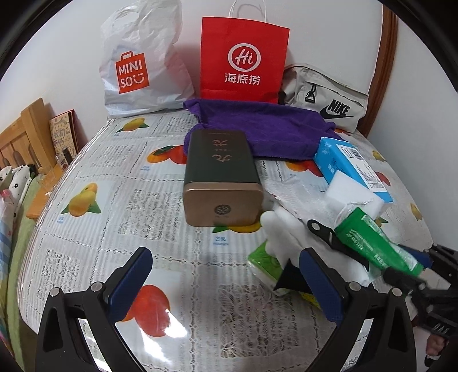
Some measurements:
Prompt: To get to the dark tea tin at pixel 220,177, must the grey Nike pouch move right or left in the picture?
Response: Left

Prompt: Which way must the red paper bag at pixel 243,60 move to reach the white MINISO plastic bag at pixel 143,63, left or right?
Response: Left

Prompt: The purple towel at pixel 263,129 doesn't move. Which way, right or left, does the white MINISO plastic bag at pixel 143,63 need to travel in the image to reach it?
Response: Right

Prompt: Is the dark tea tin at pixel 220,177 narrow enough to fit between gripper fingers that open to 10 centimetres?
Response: Yes

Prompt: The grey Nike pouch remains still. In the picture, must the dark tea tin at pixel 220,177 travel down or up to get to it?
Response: Up

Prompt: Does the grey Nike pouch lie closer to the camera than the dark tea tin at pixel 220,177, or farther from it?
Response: Farther

